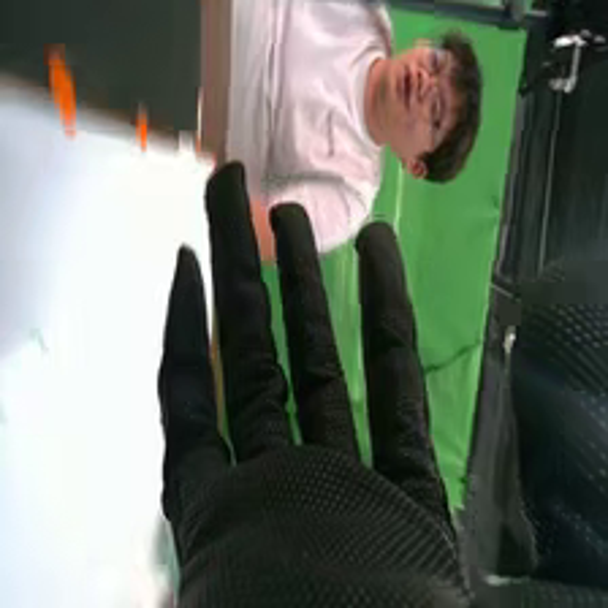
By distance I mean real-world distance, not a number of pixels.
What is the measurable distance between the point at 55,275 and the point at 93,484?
0.310ft

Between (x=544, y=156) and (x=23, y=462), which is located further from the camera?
(x=544, y=156)

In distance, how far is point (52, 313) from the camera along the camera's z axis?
0.180 meters

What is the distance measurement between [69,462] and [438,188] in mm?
1516

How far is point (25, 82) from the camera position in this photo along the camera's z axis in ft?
0.511

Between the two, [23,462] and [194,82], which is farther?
[194,82]

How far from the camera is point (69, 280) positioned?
7.52 inches

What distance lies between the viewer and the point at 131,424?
267 millimetres

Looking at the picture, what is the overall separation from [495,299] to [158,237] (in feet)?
10.022

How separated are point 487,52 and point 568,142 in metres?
1.592

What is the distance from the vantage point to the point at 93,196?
20.8 cm

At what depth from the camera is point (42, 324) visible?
173 mm

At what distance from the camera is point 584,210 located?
7.466ft

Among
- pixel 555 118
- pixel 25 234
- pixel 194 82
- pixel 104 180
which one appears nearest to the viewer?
pixel 25 234

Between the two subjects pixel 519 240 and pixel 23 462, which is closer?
pixel 23 462

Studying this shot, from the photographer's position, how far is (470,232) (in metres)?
1.475

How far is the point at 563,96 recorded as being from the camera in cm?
247.6

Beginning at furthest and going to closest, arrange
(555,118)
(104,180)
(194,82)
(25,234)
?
(555,118), (194,82), (104,180), (25,234)

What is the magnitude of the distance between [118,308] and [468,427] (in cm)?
161.7

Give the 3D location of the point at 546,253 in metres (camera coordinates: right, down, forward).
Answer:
(2.012, -0.227, 2.547)

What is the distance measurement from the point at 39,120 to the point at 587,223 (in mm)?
3065

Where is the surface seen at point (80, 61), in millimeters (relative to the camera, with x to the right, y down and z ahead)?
(-140, -84, 188)

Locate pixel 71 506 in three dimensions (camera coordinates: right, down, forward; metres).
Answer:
(-0.157, 0.077, 0.203)
